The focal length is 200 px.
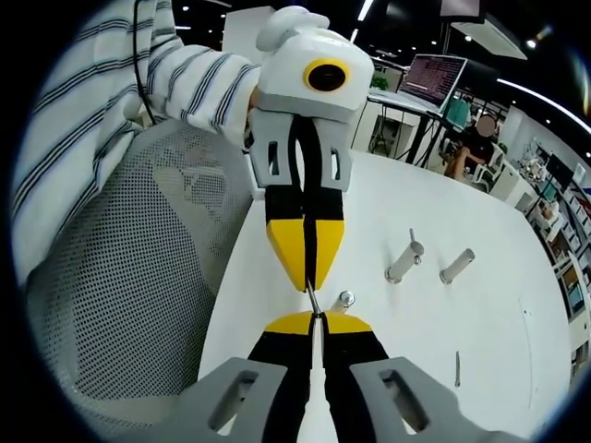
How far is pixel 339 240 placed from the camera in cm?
12.6

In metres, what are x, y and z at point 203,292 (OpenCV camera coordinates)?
(-0.133, 0.084, 0.213)

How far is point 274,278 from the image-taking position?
0.221 m

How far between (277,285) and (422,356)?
0.648 ft

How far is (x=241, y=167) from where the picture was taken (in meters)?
0.301

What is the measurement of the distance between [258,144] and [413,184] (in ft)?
1.413

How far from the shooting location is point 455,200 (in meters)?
0.422

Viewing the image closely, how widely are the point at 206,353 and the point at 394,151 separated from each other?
2.418m

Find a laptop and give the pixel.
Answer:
(433, 77)

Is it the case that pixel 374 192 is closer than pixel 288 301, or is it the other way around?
pixel 288 301

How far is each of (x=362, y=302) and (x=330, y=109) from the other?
0.661 feet

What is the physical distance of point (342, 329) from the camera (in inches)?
3.46

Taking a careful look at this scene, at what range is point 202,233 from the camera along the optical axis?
0.228 m

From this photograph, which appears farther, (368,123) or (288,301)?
(368,123)

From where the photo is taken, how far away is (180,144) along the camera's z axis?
0.617 feet

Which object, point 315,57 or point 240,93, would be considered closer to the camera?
point 315,57

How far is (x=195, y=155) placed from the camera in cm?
21.2

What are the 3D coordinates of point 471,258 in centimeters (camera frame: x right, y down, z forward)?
(22.1, 4.5, 19.4)
